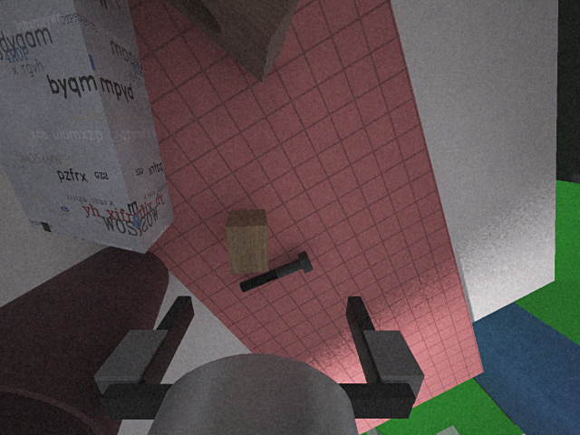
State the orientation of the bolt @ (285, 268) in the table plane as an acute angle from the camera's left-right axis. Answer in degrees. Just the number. 20
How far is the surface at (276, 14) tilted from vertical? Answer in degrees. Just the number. 90
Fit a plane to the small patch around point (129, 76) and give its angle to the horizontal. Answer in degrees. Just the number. 90
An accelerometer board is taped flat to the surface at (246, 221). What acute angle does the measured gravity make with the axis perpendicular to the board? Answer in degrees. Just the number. 89
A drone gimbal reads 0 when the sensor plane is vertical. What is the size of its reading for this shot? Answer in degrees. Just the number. 67
